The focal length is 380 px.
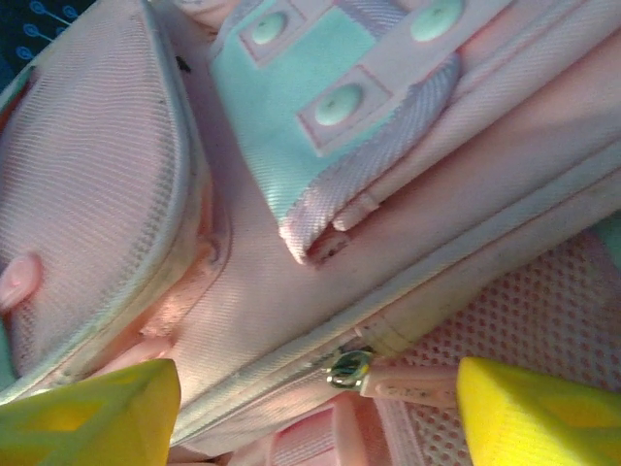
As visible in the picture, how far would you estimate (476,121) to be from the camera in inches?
3.26

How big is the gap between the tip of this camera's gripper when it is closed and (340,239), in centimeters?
3.5

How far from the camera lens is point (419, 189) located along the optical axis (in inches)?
3.62

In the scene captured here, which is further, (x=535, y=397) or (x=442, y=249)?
(x=442, y=249)

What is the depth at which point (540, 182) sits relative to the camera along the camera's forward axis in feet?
0.271

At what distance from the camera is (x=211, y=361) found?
111 mm

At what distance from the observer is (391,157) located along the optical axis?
3.42 inches

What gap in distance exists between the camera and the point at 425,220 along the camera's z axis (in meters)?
0.091

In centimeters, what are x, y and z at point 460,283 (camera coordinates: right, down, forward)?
(3.6, 1.1, 9.1)

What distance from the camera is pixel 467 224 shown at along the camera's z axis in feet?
0.288

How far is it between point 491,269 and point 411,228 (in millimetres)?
21

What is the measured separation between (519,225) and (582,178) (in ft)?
0.051

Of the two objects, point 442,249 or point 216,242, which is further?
point 216,242

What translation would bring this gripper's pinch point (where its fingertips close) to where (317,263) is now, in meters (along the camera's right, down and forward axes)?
(0.000, -0.028, 0.008)

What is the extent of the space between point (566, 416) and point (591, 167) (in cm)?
5.0

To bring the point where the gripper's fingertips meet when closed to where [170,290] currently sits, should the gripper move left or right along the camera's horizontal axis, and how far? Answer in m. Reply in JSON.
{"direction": "left", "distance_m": 0.045}

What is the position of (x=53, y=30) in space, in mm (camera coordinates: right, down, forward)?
(-414, -331, 603)

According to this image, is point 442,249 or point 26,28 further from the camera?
point 26,28

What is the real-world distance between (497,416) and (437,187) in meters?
0.050

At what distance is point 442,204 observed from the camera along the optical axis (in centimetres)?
9.0

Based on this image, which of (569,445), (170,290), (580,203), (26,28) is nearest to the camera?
(569,445)

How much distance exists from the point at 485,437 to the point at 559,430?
0.078 feet

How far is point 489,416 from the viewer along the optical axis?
0.077 meters

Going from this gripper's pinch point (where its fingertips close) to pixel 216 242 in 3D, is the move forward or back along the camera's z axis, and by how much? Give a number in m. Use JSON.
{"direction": "forward", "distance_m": 0.025}

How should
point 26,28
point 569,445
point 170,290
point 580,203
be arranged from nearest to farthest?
point 569,445 < point 580,203 < point 170,290 < point 26,28

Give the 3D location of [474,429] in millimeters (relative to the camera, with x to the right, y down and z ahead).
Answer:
(36, 43, 84)

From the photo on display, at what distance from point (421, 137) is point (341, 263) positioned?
36 millimetres
